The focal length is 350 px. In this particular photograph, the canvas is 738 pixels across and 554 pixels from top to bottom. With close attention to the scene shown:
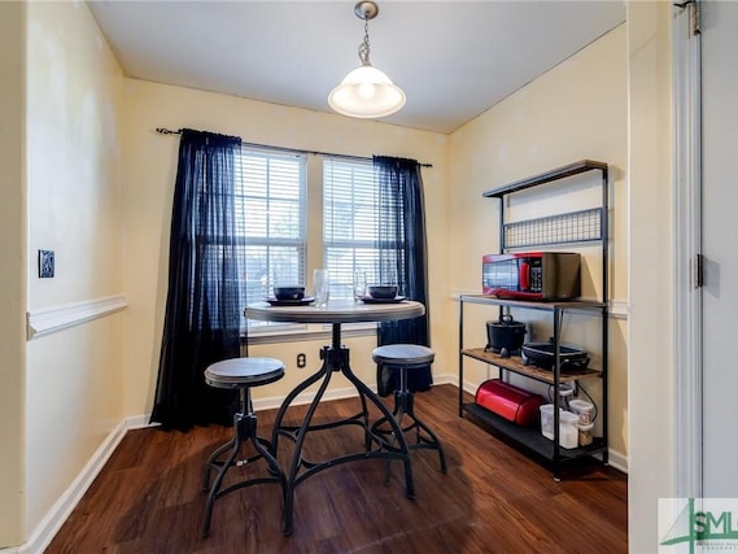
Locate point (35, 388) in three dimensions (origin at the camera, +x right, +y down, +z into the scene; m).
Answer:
(-1.32, 0.44, 1.41)

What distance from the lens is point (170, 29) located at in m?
2.11

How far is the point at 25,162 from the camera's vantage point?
1.35m

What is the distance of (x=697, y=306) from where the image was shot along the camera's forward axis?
3.44 feet

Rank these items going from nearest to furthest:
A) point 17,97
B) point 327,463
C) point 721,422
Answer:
1. point 721,422
2. point 17,97
3. point 327,463

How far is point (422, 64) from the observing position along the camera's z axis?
240cm

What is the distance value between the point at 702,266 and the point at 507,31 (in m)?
1.78

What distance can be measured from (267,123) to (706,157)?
283 cm

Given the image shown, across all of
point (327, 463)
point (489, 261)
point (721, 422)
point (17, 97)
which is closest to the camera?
point (721, 422)

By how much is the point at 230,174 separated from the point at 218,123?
443 mm

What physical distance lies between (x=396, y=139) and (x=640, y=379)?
285 centimetres

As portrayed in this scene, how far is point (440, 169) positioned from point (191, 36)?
91.3 inches

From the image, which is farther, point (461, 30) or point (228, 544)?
point (461, 30)

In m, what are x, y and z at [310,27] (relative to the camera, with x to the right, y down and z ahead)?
(-0.34, -1.47, 2.07)

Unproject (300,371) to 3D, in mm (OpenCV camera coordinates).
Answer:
(-582, 806, 2990)

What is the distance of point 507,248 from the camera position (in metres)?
2.79

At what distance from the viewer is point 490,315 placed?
9.70 ft

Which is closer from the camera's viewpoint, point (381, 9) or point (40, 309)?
point (40, 309)

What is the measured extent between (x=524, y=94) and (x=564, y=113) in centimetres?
46

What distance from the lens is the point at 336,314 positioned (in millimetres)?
1463

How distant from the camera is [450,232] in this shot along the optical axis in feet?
11.6

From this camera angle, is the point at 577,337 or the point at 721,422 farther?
the point at 577,337

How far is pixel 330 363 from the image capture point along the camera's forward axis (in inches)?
73.3
